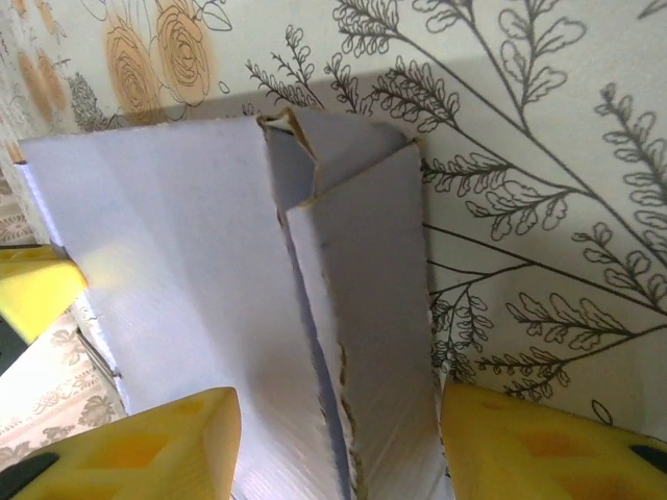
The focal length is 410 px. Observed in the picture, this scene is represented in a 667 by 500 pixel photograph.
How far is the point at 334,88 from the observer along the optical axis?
0.08m

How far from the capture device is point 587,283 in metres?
0.06

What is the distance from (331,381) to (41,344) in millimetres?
751

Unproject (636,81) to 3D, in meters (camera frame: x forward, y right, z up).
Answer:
(0.048, 0.036, 0.020)

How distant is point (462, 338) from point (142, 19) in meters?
0.13

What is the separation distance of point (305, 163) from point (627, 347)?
5.6 cm

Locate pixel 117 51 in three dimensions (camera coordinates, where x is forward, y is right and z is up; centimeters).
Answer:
(14.2, -7.8, 7.0)

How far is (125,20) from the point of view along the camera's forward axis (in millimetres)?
129

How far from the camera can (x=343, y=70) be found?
7.7 cm

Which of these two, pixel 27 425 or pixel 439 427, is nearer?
pixel 439 427

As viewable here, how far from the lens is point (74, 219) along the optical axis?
16.8cm

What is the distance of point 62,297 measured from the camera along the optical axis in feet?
0.65

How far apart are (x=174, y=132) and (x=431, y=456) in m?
0.09

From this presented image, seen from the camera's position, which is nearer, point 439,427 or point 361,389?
point 361,389

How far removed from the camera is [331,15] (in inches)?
2.92

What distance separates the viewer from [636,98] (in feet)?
0.16

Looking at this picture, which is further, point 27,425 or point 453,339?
point 27,425
